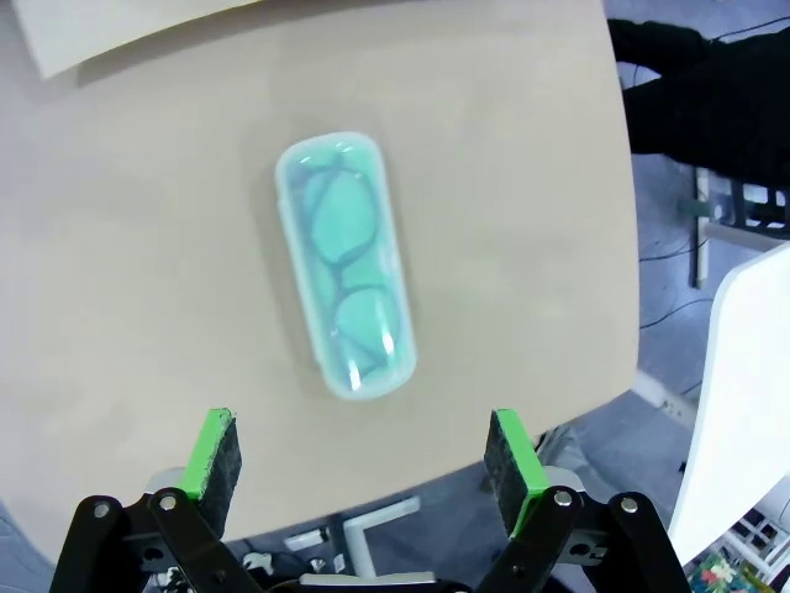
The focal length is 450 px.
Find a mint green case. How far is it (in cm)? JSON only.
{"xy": [333, 197], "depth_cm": 24.7}
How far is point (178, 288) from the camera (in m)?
0.256
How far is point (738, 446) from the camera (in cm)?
51.9
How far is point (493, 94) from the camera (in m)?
0.271
